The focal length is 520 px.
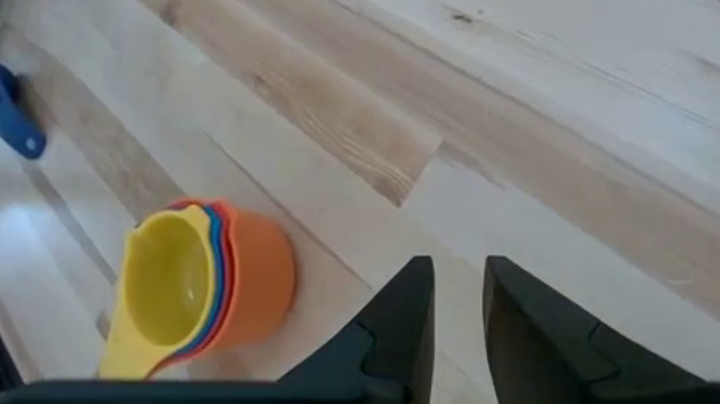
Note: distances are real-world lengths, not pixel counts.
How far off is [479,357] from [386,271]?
0.066 m

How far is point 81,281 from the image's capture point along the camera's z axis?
1.433ft

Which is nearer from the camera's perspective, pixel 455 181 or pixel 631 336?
pixel 631 336

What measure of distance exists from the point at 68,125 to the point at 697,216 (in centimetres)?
49.1

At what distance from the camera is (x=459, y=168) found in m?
0.258

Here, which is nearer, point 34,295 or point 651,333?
point 651,333

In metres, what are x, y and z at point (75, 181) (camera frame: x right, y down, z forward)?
(-0.240, -0.018, 0.462)

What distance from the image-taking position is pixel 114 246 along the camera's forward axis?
41.6cm

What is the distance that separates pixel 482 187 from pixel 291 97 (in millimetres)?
144

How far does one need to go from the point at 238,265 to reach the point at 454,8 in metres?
0.177

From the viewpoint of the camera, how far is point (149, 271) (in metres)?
0.299

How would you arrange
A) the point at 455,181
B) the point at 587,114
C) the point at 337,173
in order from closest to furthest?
the point at 587,114
the point at 455,181
the point at 337,173

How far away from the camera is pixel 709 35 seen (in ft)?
0.656

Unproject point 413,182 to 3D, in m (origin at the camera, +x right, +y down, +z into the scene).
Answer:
(0.029, -0.010, 0.272)

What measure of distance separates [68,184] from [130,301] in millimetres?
229

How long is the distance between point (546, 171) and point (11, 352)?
1.595 ft

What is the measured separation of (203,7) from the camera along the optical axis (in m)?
0.392

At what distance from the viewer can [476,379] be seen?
0.241 m

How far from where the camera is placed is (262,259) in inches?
11.39

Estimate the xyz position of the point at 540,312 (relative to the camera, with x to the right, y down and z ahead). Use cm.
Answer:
(2.7, 1.7, 7.5)

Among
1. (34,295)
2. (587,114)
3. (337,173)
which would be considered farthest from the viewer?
(34,295)

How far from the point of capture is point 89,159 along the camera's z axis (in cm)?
45.4
